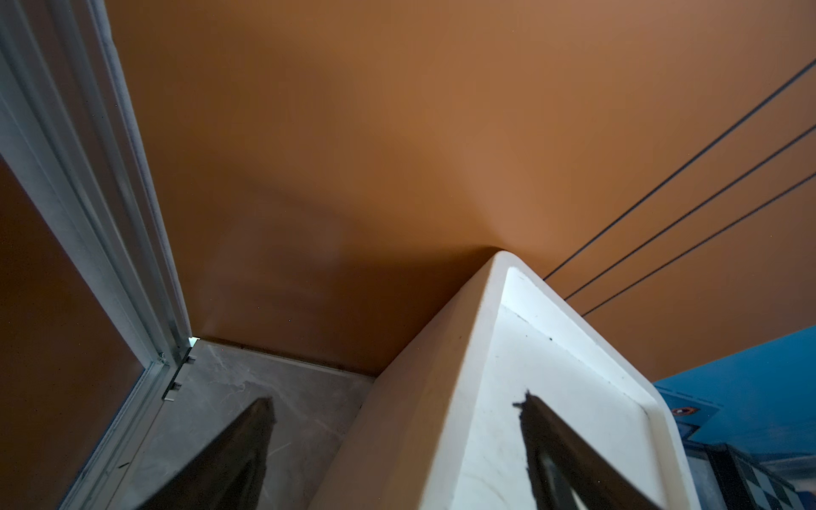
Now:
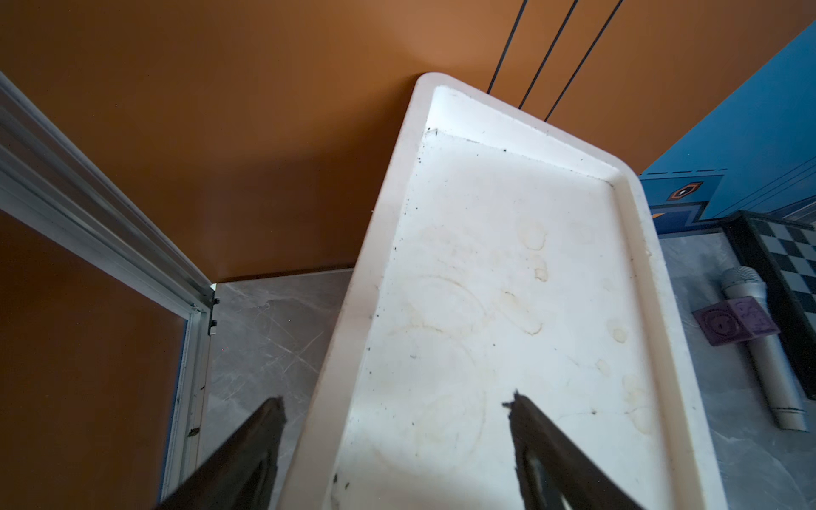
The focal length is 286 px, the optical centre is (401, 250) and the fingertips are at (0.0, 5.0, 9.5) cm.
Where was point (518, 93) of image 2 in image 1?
[567, 290]
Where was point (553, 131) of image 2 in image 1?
[602, 342]
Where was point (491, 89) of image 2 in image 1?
[546, 278]
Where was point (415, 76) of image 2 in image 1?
[489, 249]
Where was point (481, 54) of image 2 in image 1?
[549, 251]
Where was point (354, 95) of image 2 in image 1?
[426, 241]
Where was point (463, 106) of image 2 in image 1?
[526, 289]
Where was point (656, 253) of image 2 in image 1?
out of view
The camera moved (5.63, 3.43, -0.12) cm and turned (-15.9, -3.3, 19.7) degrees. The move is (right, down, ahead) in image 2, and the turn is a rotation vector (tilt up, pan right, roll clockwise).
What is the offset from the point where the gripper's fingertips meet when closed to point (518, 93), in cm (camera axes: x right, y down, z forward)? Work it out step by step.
Match in image 1: (567, 290)
Lens distortion: small
With the camera's turn undone = (567, 290) rotated by (15.9, 3.3, -19.7) degrees = (585, 146)
Disparity in x = 585 - 518 = 67 px
Pixels from centre = 585 - 401 = 184 px
Depth = (focal length * move right - pixels from centre * move ahead) / disparity = (286 * 5.63 - 184 * (-0.12)) / 67 = (1610.18 - (-22.08)) / 67 = 1632.26 / 67 = 24.4 cm
Right of the camera: about 9.9 cm
Down from the camera: about -12.6 cm
From the fingertips = (right, down, depth) - fingertips = (9.9, -12.6, 24.4) - (0.0, 5.0, 9.5) = (9.9, -17.6, 14.9) cm
Between the fingers? no
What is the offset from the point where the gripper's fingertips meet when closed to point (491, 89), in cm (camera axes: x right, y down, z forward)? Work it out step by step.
Match in image 1: (546, 278)
Lens distortion: small
With the camera's turn undone = (546, 278) rotated by (15.9, 3.3, -19.7) degrees = (560, 141)
Disparity in x = 560 - 491 = 69 px
Pixels from centre = 560 - 401 = 159 px
Depth = (focal length * move right - pixels from centre * move ahead) / disparity = (286 * 5.63 - 159 * (-0.12)) / 69 = (1610.18 - (-19.08)) / 69 = 1629.26 / 69 = 23.6 cm
Right of the camera: about 7.4 cm
Down from the camera: about -12.5 cm
From the fingertips = (right, down, depth) - fingertips = (7.4, -12.5, 23.6) - (0.0, 5.0, 9.5) = (7.4, -17.5, 14.1) cm
Between the fingers? no
